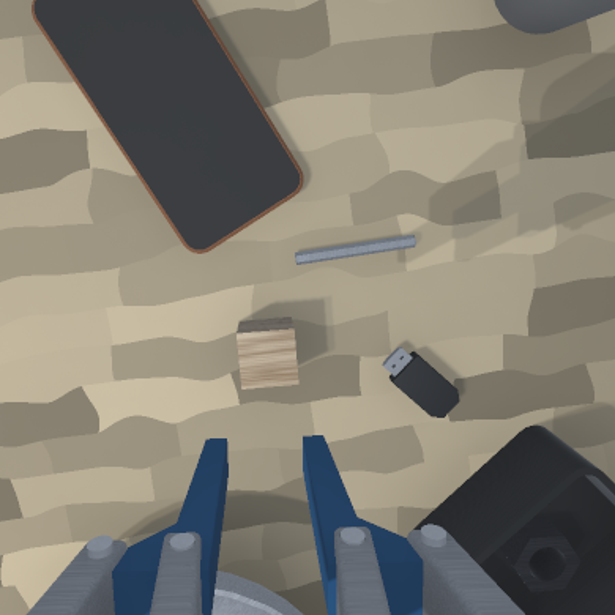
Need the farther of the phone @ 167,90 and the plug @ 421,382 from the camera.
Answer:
plug
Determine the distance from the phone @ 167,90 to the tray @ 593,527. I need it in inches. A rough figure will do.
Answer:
13
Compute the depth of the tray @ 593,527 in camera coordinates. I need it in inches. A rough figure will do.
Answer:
12
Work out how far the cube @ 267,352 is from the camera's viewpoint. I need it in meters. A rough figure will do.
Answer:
0.25
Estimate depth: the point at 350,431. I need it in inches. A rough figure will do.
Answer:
11
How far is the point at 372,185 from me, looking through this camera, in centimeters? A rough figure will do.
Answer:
26
